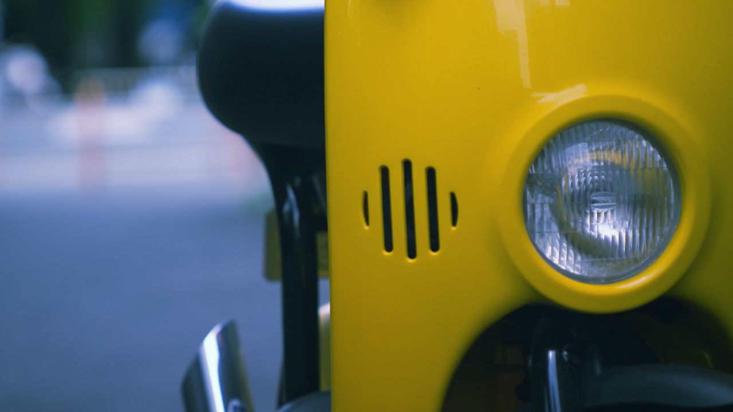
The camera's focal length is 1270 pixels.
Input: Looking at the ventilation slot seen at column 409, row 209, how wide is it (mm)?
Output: 8 mm
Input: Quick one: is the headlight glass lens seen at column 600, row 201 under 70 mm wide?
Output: No
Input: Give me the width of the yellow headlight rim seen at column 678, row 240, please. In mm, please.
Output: 179 mm
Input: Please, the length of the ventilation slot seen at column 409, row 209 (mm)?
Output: 88 mm
